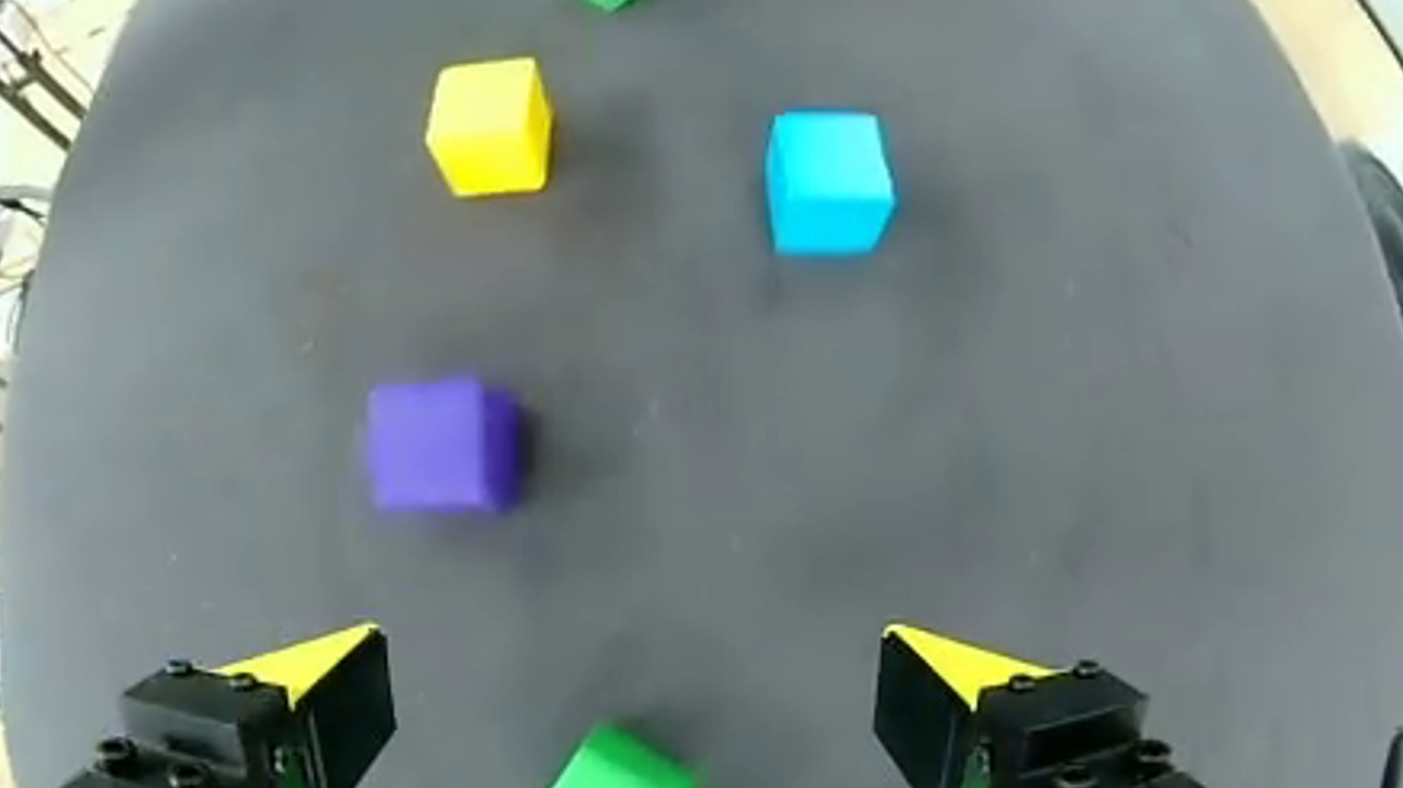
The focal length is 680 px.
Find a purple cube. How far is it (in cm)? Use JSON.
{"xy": [440, 437], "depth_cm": 15.6}
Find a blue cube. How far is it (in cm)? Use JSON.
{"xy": [824, 158], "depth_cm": 17.2}
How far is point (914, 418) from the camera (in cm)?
18.2
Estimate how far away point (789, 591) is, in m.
0.171
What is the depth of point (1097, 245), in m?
0.194
